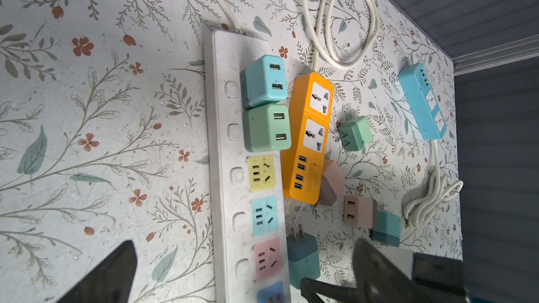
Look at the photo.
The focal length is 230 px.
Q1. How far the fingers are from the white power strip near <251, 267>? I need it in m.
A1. About 0.158 meters from the white power strip near <251, 267>.

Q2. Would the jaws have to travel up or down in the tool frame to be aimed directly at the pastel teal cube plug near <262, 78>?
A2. In the gripper's own frame, the vertical direction toward the pastel teal cube plug near <262, 78> is up.

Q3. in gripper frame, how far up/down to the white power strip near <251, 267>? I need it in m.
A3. For the arm to point straight at the white power strip near <251, 267>, its up/down shift in the end effector's frame is 0.137 meters down.

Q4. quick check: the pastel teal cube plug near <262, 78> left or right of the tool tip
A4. Should be right.

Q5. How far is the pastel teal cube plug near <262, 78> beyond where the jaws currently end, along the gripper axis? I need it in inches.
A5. I'd say 5.6 inches.

